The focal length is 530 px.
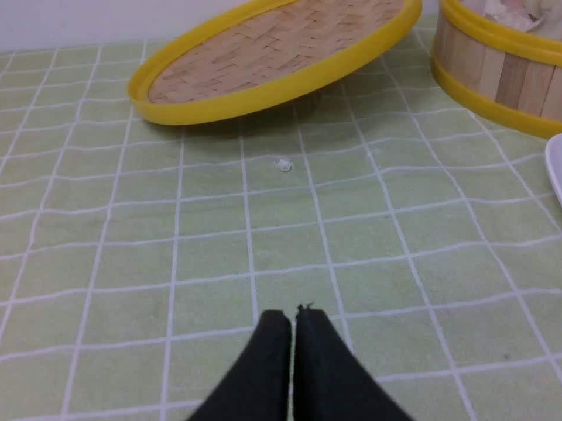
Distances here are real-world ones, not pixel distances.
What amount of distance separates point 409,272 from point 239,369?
23.7cm

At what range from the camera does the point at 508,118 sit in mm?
412

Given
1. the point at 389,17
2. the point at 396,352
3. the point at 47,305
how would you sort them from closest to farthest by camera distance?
the point at 396,352 < the point at 47,305 < the point at 389,17

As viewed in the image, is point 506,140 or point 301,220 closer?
point 301,220

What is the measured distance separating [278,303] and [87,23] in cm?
43.7

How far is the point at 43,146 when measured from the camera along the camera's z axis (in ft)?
1.444

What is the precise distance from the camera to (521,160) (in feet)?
1.259

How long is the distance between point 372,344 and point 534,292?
97 millimetres

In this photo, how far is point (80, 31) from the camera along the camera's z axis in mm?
588

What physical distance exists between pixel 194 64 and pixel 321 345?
0.468 m

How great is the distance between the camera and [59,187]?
15.56 inches

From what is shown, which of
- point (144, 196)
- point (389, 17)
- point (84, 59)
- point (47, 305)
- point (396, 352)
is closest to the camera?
point (396, 352)

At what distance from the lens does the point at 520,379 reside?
0.837 feet

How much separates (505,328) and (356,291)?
8.0 centimetres

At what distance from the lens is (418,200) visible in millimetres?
356

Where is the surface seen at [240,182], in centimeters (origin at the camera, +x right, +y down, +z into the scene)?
(-2.9, -2.0, 38.5)

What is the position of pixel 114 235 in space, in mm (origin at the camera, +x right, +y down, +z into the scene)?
(-110, 17, 350)

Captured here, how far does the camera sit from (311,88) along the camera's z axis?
0.356m

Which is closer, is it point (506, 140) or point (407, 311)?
point (407, 311)

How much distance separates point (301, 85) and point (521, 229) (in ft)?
0.552

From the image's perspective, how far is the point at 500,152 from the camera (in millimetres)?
393

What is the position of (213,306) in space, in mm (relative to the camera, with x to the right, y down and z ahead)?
(-38, 55, 300)
